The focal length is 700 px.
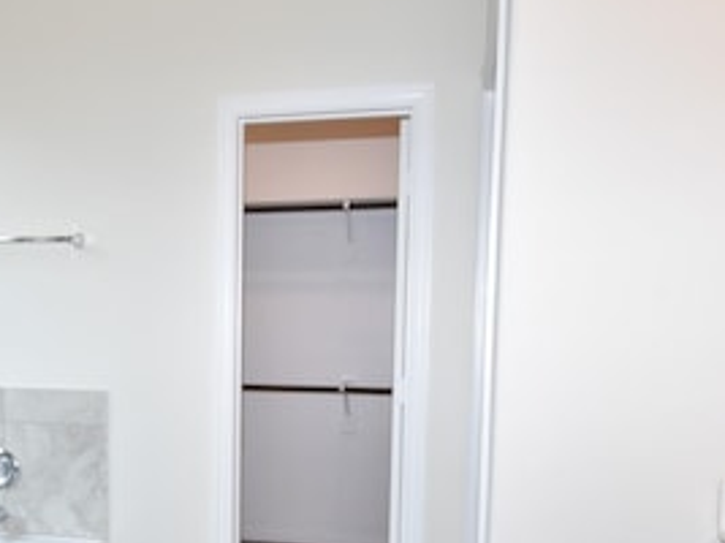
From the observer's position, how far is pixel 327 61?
253 cm

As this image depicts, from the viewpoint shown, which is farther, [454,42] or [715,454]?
[454,42]

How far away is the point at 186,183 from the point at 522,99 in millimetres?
1345

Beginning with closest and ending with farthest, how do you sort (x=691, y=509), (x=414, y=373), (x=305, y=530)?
(x=691, y=509)
(x=414, y=373)
(x=305, y=530)

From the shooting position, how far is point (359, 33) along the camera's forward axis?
2.53 m

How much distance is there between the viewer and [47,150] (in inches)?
100

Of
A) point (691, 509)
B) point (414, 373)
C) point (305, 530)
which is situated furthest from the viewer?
point (305, 530)

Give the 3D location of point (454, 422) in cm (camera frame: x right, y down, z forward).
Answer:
(29, 52, 242)

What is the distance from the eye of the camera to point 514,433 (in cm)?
156

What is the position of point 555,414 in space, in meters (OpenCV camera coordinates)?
(0.39, 0.31, 1.56)

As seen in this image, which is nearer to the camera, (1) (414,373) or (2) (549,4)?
(2) (549,4)

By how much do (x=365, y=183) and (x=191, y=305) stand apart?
5.61 feet

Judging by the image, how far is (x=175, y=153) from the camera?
253 centimetres

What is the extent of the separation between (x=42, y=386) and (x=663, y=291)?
6.88ft

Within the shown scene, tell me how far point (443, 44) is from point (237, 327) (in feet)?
3.87

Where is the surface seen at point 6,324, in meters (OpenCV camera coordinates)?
(-1.40, 0.21, 2.53)

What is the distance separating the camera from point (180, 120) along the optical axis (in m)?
2.53

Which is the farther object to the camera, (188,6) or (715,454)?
(188,6)

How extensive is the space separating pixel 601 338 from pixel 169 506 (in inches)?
65.7

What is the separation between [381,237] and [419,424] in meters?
1.75

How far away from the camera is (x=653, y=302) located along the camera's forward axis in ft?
5.17

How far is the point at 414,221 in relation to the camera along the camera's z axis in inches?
97.2

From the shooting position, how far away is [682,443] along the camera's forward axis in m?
1.56
